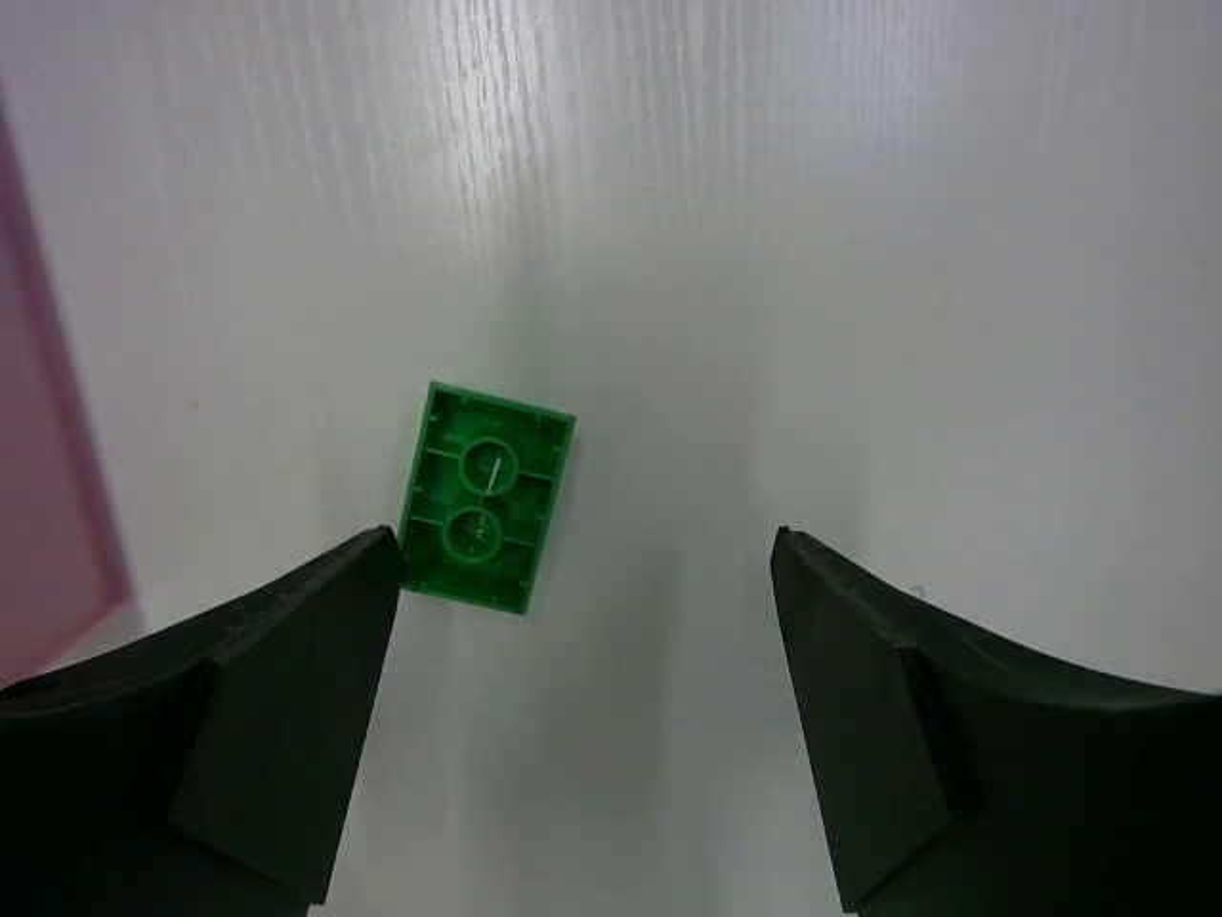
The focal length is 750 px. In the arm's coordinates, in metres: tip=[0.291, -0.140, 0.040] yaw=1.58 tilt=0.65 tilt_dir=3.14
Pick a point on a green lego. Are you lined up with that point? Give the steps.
Green lego: pixel (489, 453)
Spot straight below the gripper: (589, 499)
Gap right in the image ~ -0.021 m
Gap up in the image ~ 0.016 m
Image right, in the arm's axes = (cos(yaw), sin(yaw)) = (cos(1.58), sin(1.58)) = (-0.009, 1.000)
Image up, in the arm's axes = (-sin(yaw), cos(yaw)) = (-1.000, -0.009)
Move = gap right * image right + gap up * image up = -0.021 * (-0.009, 1.000) + 0.016 * (-1.000, -0.009) = (-0.016, -0.021) m
New position = tip + move = (0.291, -0.140) + (-0.016, -0.021) = (0.275, -0.161) m
Distance to move = sqrt((-0.016)**2 + (-0.021)**2) = 0.026 m
Lined up (within 0.02 m)? 0.026 >= 0.02, so no
